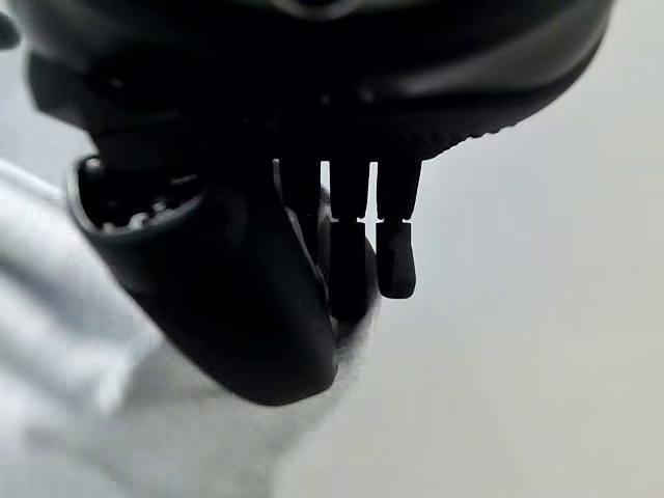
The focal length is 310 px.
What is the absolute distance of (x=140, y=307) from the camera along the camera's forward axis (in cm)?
7.7

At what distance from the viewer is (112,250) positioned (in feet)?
0.216

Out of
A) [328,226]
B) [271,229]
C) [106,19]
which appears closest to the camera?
[106,19]

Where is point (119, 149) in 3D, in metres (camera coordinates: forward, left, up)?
(0.060, 0.041, 0.021)

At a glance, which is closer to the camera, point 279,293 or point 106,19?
point 106,19

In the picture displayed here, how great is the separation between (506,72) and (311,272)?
0.062m

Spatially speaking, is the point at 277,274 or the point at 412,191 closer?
the point at 277,274

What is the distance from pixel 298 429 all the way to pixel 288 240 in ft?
0.774

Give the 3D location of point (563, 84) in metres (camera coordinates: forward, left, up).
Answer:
(0.068, -0.051, 0.038)

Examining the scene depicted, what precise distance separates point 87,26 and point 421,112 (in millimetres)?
58

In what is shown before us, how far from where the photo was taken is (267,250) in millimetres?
73

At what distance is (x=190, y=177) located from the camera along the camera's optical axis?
0.065 metres

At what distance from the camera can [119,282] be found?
0.073 meters

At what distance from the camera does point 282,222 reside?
7.4cm

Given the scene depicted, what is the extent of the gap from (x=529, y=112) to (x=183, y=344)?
0.337 feet

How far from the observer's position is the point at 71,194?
0.208 feet

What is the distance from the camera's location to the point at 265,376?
0.306 ft

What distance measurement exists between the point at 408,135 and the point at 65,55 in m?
0.065

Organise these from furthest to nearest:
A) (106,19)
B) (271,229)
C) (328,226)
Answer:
(328,226) → (271,229) → (106,19)

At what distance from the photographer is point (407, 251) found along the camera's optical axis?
126mm

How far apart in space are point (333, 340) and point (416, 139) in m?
0.067

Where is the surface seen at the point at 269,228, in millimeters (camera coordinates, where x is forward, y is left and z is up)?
(72, 14, 7)

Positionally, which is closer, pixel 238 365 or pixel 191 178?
pixel 191 178
